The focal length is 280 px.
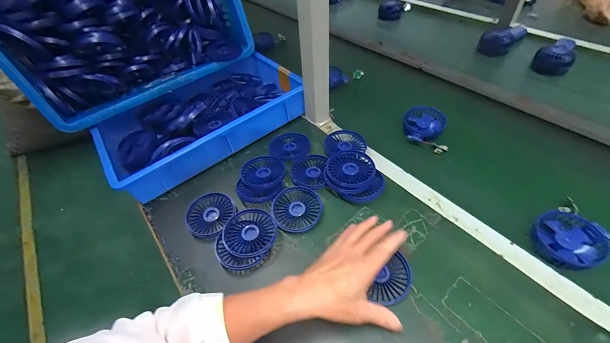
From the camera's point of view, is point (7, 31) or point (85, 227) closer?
point (7, 31)

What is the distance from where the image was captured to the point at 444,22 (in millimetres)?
1115

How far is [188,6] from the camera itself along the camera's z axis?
0.71m

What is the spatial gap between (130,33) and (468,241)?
0.84 metres

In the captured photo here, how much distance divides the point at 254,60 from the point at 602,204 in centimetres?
91.2

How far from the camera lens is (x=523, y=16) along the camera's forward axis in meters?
1.03

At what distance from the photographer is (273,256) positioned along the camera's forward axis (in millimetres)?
464

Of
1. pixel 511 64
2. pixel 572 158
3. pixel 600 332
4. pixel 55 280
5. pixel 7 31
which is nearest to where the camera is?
pixel 600 332

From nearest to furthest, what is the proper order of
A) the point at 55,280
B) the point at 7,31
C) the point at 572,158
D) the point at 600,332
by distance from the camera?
1. the point at 600,332
2. the point at 7,31
3. the point at 572,158
4. the point at 55,280

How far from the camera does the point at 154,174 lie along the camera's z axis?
53.0 cm

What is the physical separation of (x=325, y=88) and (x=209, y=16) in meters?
0.36

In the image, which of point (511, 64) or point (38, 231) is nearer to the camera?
point (511, 64)

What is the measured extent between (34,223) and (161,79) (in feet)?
4.47

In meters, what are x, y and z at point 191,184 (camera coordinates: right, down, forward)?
(-0.235, 0.027, 0.586)

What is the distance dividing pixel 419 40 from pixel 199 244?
1118mm

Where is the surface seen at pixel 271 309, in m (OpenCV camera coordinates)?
(-0.037, 0.156, 0.320)

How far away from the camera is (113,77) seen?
2.145 ft

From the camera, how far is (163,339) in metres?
0.29

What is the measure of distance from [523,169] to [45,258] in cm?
191.0

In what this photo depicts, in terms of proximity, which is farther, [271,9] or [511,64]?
[271,9]

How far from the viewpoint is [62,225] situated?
1412mm

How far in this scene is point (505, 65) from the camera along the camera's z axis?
915 millimetres

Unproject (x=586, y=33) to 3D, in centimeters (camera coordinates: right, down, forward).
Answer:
(88.9, -43.7, 89.3)
